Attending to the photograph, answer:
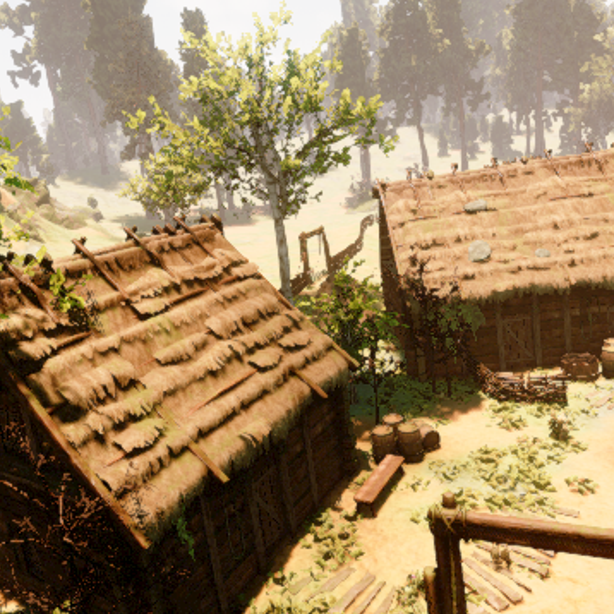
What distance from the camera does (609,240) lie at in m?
22.4

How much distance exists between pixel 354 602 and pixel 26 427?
25.8ft

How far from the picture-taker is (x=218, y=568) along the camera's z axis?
11873 mm

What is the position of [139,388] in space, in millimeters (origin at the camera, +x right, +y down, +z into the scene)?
(-3612, 1720, 11589)

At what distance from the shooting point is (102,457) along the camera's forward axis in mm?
10110

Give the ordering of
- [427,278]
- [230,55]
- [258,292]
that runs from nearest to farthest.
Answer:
1. [258,292]
2. [427,278]
3. [230,55]

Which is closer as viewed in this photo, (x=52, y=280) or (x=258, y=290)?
(x=52, y=280)

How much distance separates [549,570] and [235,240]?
192ft

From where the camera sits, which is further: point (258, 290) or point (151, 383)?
point (258, 290)

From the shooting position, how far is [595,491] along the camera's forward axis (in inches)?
590

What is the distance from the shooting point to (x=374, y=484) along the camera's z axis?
15.2 metres

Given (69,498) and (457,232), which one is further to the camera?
(457,232)

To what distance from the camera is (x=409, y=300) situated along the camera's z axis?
71.2 ft

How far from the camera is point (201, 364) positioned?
42.2ft

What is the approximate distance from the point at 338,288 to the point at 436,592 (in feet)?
63.0

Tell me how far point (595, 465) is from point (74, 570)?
1356 cm

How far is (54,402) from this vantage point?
10.4 meters

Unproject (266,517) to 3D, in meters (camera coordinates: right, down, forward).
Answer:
(-1.05, 5.08, 13.67)

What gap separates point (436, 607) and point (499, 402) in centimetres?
1165

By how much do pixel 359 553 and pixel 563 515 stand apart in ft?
16.7

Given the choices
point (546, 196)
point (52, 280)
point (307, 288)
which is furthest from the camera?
point (307, 288)

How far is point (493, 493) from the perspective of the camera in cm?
1522

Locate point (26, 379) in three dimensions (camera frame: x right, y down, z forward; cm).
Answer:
(-544, 139, 1027)
